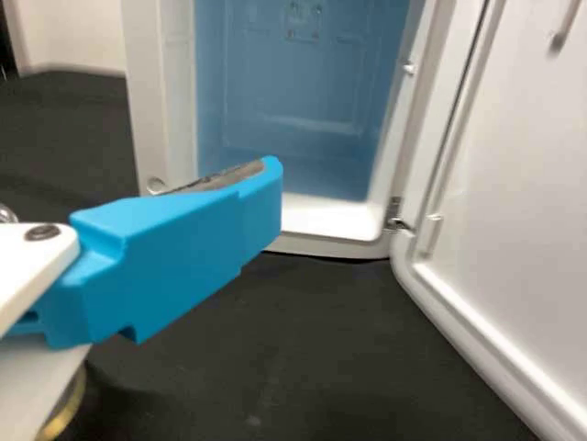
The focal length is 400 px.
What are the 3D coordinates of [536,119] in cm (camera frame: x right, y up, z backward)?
(14.8, 6.0, -24.7)

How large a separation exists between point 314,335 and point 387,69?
302mm

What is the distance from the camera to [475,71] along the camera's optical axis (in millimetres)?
284

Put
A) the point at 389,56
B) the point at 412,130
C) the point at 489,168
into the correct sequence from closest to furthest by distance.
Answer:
the point at 489,168, the point at 412,130, the point at 389,56

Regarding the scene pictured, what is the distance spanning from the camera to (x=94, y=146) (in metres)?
0.53

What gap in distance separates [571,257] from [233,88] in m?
0.40

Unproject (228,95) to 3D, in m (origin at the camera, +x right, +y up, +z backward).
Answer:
(-0.082, 0.155, -0.502)

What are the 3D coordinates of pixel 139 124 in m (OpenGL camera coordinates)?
(-0.144, 0.088, -0.375)

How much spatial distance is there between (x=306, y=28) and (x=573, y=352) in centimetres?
40.0

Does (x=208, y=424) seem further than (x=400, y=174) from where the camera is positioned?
No

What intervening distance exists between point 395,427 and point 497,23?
26.7 centimetres

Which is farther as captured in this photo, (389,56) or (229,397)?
(389,56)

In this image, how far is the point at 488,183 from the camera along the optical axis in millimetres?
283

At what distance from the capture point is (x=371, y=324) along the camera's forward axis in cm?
31.9

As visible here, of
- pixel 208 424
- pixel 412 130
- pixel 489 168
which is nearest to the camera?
pixel 208 424

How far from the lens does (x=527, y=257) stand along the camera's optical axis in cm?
25.6

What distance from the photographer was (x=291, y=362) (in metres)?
0.27

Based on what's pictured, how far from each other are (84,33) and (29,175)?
0.62 meters

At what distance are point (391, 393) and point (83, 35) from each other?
3.266 feet

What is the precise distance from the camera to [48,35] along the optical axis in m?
0.92

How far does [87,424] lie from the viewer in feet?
0.71

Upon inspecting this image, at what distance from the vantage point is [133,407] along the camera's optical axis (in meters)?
0.23
